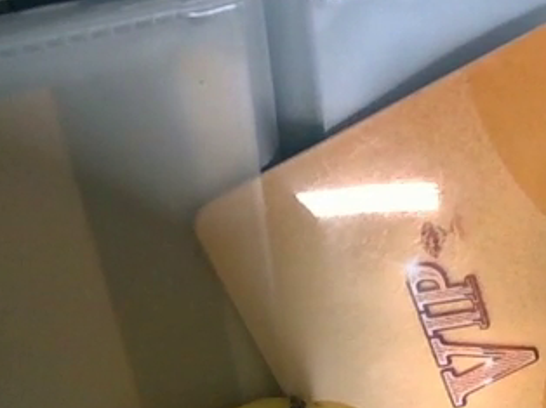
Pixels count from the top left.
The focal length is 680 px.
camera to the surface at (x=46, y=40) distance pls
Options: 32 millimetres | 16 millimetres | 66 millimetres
66 millimetres
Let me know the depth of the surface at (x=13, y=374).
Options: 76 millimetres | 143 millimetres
76 millimetres
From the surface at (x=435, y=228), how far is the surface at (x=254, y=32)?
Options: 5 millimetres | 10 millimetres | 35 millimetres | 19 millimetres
35 millimetres
